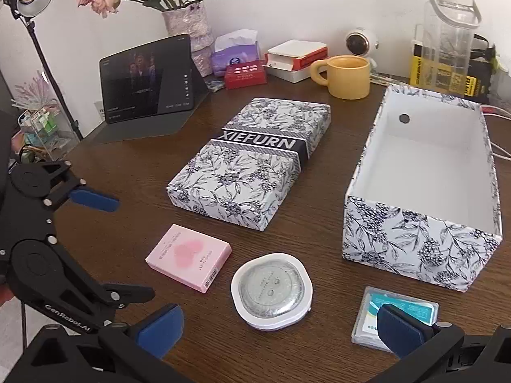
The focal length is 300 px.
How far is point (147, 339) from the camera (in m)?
0.093
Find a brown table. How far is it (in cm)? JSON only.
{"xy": [326, 225], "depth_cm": 38.3}
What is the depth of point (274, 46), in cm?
74.7
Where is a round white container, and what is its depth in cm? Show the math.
Pixel: (271, 290)
Opposite edges: (233, 305), (310, 279)
Apparent span = √((310 − 233)² + (305 − 279)²) = 81 px
Physical span ≈ 8.2 cm
Distance = focal length × physical span / apparent span = 300 × 8.2 / 81 = 30.4 cm
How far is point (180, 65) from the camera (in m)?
0.597
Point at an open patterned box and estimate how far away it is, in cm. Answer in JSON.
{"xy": [419, 246], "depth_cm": 27.3}
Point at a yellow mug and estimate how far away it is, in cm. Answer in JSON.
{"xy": [346, 77], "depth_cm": 55.0}
